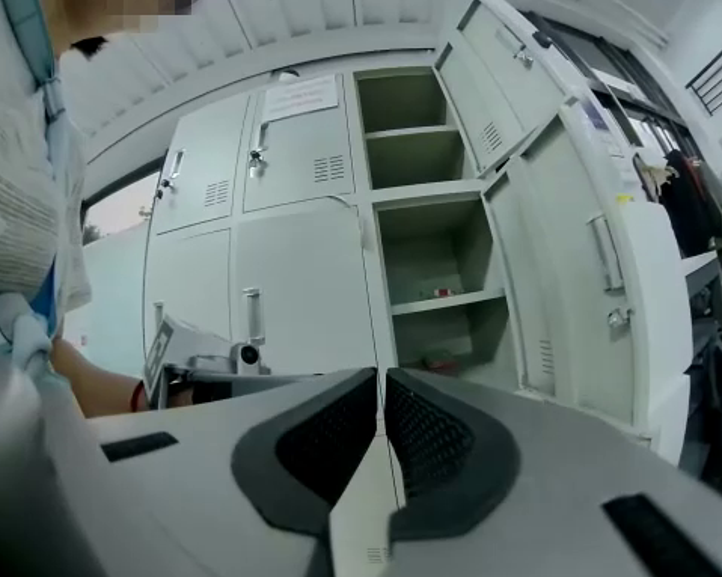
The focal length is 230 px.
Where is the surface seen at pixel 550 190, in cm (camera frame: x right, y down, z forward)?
(28.0, -13.7, 25.2)

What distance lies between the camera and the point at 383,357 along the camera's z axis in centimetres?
41.0

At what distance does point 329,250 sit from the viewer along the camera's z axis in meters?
0.43

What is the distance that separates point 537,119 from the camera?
0.26 m

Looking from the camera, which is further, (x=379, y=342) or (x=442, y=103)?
(x=442, y=103)

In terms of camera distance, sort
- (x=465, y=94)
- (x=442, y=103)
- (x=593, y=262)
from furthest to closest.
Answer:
1. (x=442, y=103)
2. (x=465, y=94)
3. (x=593, y=262)

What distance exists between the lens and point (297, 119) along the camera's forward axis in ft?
1.53

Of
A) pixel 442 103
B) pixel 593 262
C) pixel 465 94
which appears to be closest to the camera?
pixel 593 262

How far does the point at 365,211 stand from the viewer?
1.404 ft

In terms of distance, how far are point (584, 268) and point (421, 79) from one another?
65.6 cm

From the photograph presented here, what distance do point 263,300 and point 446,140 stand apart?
0.58 metres

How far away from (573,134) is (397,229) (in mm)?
438

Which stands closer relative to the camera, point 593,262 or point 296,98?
point 593,262

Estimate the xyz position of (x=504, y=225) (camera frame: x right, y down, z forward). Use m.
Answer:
(0.284, -0.120, 0.391)

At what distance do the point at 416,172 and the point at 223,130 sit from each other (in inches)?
22.44

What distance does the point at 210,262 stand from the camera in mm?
467

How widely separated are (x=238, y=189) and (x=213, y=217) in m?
0.09

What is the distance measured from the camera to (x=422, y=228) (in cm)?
58.4

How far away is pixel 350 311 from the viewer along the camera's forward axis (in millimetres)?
422

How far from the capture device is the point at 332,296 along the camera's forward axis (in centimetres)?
42.7

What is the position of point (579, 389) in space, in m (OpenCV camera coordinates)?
(0.331, 0.171, 0.258)

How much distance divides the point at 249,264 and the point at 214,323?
150 mm
